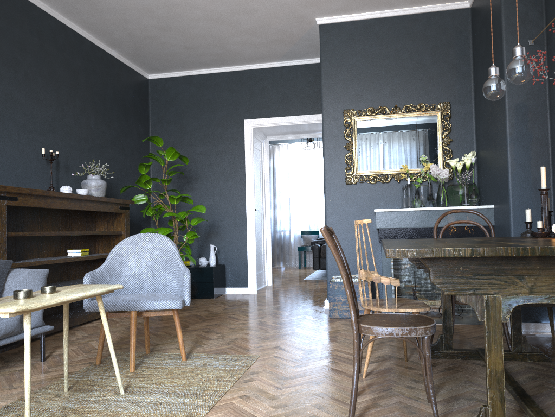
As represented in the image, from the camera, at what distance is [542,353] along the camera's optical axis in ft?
9.18

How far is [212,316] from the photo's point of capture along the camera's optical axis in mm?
4625

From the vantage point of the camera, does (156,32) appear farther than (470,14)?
Yes

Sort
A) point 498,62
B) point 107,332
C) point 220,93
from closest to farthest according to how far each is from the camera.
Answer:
point 107,332, point 498,62, point 220,93

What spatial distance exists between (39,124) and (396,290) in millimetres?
3639

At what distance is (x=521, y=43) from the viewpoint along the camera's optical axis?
142 inches

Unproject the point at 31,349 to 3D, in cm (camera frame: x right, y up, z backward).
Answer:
(-175, -95, -343)

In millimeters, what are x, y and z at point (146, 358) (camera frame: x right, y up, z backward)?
(-848, -914, -3101)

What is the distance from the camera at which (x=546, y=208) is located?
2758 millimetres

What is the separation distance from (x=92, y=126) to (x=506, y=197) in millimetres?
4196

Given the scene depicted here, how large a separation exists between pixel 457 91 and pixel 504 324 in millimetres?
2665

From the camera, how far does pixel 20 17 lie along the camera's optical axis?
424cm

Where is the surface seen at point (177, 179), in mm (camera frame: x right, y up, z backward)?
(-1357, 490, -6522)

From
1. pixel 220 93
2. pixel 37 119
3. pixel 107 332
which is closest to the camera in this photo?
pixel 107 332

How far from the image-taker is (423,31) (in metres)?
4.82

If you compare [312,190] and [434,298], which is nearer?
[434,298]

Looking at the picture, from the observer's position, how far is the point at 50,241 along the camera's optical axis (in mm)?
4469

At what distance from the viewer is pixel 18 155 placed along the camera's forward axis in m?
4.17

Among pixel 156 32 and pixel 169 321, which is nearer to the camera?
pixel 169 321

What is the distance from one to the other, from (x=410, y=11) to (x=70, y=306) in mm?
4480

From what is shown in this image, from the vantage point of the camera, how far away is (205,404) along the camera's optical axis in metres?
2.22

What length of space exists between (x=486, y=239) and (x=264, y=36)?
376 cm

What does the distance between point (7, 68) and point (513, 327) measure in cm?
433
